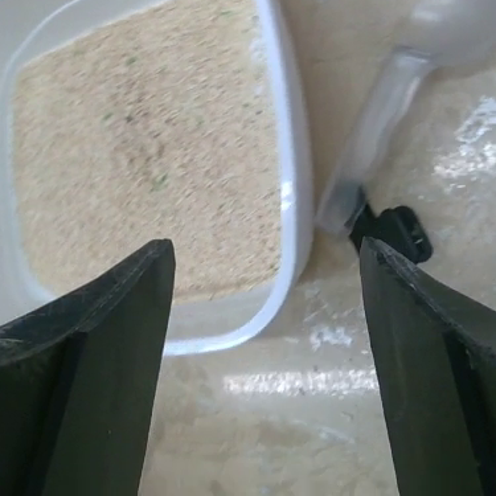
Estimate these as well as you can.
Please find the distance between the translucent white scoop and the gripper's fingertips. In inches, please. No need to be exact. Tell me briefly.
That's about 8 inches.

